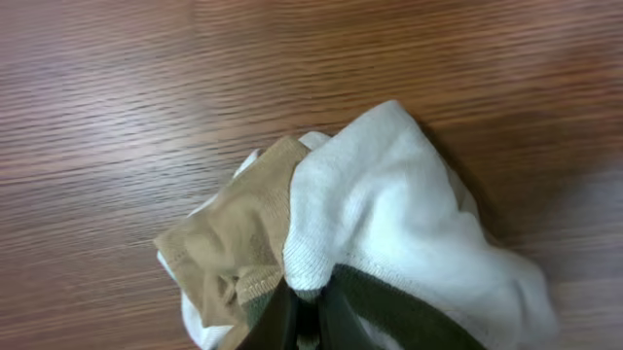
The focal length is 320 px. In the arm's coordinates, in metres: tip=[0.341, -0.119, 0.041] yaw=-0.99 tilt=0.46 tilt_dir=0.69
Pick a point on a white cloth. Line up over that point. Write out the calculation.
White cloth: at (384, 220)
Where the gripper would land: (316, 248)
Gap right in the picture: about 0.023 m
Gap up in the picture: about 0.019 m
Picture right, in the arm's axes = (cos(yaw), sin(yaw)) = (cos(-0.99), sin(-0.99)) = (0.549, -0.836)
Picture up, in the arm's axes = (-sin(yaw), cos(yaw)) = (0.836, 0.549)
Move = gap right * picture right + gap up * picture up = 0.023 * (0.549, -0.836) + 0.019 * (0.836, 0.549) = (0.029, -0.009) m
Goal = tip + move = (0.341, -0.119) + (0.029, -0.009) = (0.370, -0.128) m
Distance to move = sqrt(0.029^2 + (-0.009)^2) = 0.030 m
Lined up already (within 0.02 m)? 0.030 >= 0.02, so no
